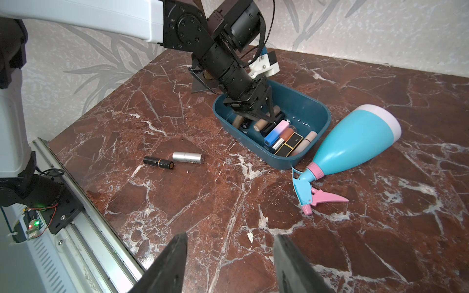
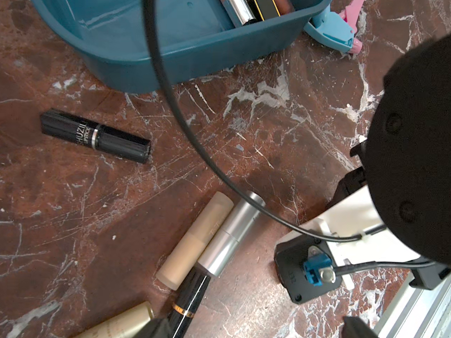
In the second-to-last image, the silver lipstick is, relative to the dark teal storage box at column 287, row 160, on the left.
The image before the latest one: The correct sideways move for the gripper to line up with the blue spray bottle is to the right.
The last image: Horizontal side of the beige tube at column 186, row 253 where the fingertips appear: right
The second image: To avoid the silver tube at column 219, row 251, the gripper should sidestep right.
